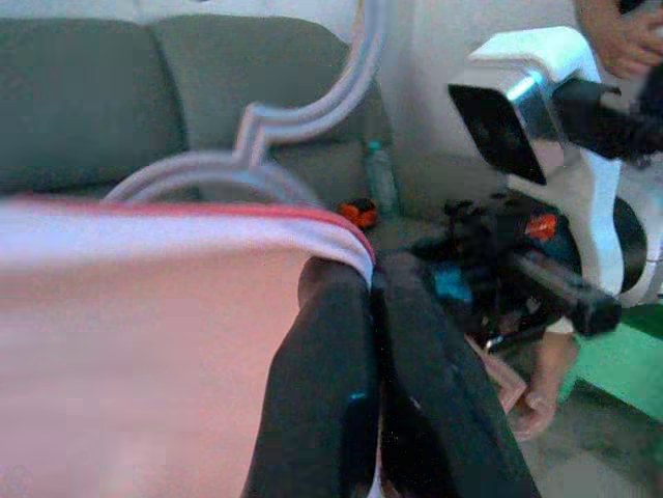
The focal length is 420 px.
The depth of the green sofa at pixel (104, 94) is 842 millimeters.
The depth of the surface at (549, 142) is 141 millimeters.
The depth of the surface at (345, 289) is 72 millimeters.
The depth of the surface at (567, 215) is 160 millimeters.
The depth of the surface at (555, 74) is 127 millimeters.
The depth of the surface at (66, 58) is 831 millimeters.
